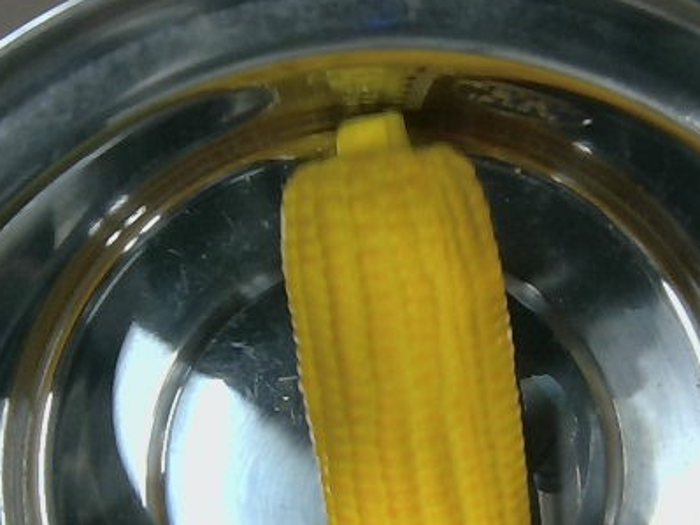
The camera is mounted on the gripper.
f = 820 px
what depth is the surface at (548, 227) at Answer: about 22.6 centimeters
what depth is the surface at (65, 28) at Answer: about 14.7 centimeters
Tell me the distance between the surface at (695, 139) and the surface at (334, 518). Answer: about 11.4 centimeters
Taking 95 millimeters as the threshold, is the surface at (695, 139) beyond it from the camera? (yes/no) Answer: yes
